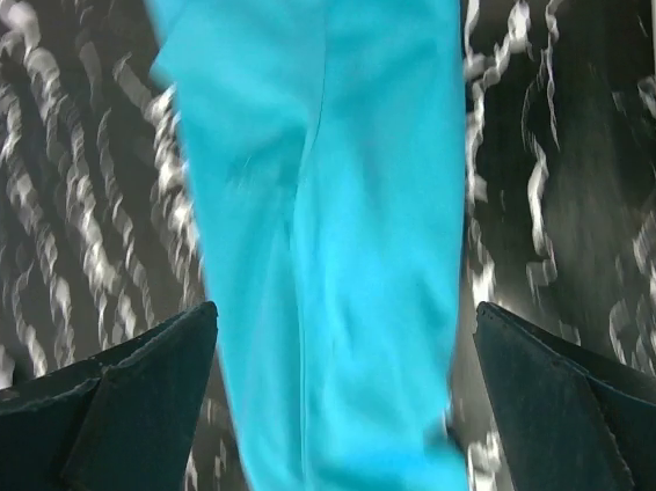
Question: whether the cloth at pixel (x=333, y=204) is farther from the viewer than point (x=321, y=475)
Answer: Nope

